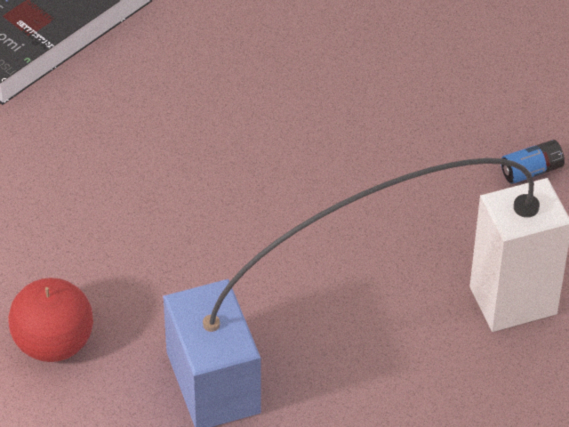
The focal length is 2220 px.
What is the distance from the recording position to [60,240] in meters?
1.907

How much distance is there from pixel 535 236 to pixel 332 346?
0.653ft

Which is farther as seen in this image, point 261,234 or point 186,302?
point 261,234

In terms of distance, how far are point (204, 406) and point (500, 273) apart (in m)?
0.260

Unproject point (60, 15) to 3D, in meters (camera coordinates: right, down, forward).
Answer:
(-0.206, -0.182, 2.038)

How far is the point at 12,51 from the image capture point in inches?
79.08

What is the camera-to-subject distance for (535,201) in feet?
5.804

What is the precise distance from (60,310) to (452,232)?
357 mm

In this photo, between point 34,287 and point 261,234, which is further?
point 261,234

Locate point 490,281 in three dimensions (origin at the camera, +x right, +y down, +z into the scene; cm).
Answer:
(16.8, 5.6, 181.4)

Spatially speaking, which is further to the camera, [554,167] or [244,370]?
[554,167]

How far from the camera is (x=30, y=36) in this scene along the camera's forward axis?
2020mm

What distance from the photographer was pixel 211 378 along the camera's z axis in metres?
1.731

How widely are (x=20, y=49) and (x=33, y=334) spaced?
1.108ft

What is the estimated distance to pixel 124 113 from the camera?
200.1 cm

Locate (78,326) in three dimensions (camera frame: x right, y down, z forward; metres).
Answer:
(-0.166, 0.091, 1.790)

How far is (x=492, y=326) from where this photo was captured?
1.841 metres

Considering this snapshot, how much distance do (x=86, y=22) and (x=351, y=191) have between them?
0.983 ft

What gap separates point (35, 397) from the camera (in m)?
1.803

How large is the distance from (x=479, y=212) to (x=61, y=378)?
367mm

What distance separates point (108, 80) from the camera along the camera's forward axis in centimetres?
202.6
